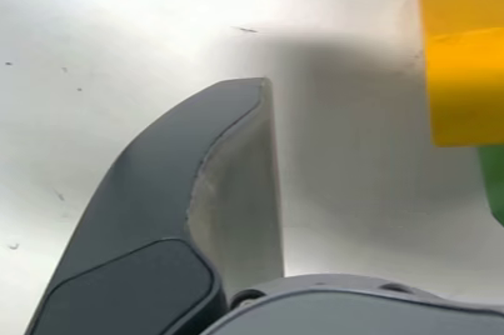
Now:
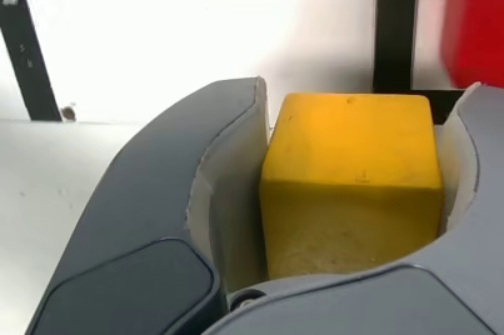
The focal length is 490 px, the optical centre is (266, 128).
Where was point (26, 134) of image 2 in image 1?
out of view
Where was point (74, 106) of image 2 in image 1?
out of view
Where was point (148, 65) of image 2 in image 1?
out of view
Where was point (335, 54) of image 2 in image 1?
out of view
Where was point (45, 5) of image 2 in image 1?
out of view
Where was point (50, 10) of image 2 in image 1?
out of view
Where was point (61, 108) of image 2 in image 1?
out of view
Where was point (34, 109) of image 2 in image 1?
out of view
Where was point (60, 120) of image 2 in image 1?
out of view
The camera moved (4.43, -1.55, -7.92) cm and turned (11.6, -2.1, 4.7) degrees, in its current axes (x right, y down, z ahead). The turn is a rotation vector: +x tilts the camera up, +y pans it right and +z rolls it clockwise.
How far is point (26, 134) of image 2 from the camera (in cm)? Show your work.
Match in image 1: out of view, so can't triangulate
Estimated depth ≈ 28.1 cm
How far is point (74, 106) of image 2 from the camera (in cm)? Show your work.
Match in image 1: out of view, so can't triangulate
Estimated depth ≈ 26.6 cm
